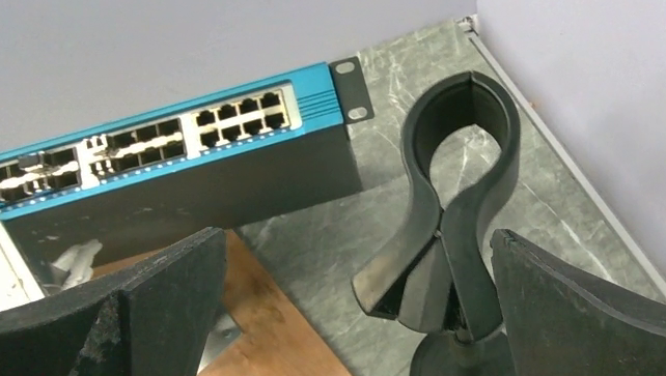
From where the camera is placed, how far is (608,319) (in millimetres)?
71

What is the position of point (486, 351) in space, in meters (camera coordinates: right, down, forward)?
(0.144, 0.154, 0.412)

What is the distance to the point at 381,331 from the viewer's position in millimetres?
462

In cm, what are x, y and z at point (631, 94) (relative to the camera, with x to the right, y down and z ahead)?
(29.3, -9.1, 41.3)

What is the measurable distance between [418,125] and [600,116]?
0.409 m

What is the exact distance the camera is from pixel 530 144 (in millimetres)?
541

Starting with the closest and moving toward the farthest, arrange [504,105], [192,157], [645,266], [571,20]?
1. [504,105]
2. [192,157]
3. [645,266]
4. [571,20]

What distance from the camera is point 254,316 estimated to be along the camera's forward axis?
49.5cm

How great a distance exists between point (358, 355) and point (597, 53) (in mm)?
397

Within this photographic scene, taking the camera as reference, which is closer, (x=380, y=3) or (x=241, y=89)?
(x=241, y=89)

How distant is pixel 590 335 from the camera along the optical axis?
0.076 metres

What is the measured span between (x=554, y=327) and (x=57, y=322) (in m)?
0.093

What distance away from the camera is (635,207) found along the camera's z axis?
46.8cm

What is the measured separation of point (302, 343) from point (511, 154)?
0.367 meters

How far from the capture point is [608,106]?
454mm

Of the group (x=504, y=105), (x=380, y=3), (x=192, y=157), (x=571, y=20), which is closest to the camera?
(x=504, y=105)

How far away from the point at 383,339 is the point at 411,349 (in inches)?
1.20

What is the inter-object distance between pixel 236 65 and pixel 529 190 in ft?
1.497

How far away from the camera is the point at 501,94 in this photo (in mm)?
157

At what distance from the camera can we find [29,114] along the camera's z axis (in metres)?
0.677

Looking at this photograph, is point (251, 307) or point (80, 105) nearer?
point (251, 307)

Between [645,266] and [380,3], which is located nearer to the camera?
[645,266]

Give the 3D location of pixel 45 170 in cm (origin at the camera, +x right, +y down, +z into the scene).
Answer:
(-17.7, -1.1, 29.3)
